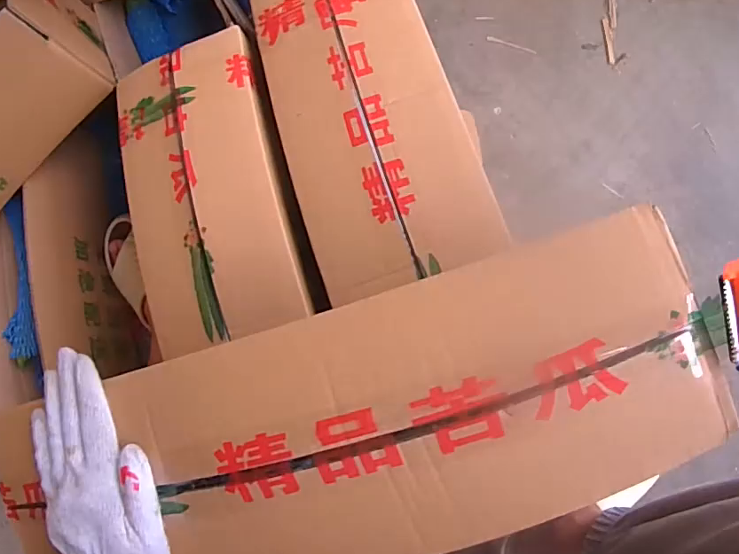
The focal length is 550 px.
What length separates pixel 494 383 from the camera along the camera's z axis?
27.1 cm

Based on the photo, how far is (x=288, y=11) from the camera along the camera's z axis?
470 millimetres

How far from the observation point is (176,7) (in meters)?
0.651

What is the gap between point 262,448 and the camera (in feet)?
0.958

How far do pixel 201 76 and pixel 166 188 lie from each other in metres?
0.108

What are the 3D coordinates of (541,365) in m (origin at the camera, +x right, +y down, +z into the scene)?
(0.085, 0.046, 0.265)

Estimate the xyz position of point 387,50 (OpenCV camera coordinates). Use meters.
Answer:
(0.011, -0.196, 0.448)

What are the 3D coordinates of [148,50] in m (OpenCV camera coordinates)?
(-0.326, -0.295, 0.672)

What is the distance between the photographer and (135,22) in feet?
2.249

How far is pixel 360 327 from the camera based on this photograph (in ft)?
0.983

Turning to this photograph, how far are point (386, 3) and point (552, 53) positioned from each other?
0.335m

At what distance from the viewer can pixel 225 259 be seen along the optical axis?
0.451m

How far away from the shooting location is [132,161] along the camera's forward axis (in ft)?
1.595

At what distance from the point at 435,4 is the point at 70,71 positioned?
0.511 m

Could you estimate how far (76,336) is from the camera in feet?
2.024
